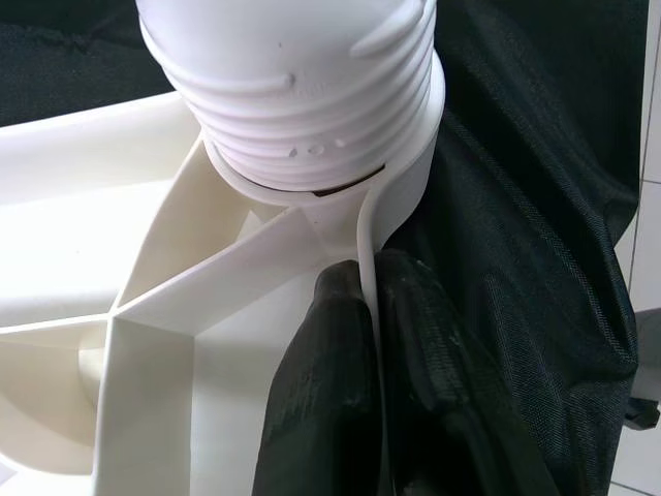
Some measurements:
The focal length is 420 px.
Q: From this vantage point, how far off is point column 207, row 421? [m]
A: approximately 0.121m
Q: Tell me the distance between point column 109, row 314 and point column 106, row 59. [m]
A: approximately 0.105m
Q: What is the true 3D distance from point column 429, row 342 to point column 67, row 323? [m]
A: approximately 0.110m
Q: Let me know the depth of point column 429, row 342. [m]
A: approximately 0.062m
Q: How far does the camera sit from point column 109, row 314? [m]
A: approximately 0.105m
Q: How far from the camera would you say point column 67, row 323 is? [m]
A: approximately 0.122m
Q: Is point column 106, row 59 farther from the camera than point column 592, row 47? Answer yes or no.
A: yes
Q: please estimate depth for point column 269, row 140
[m]
A: approximately 0.073m
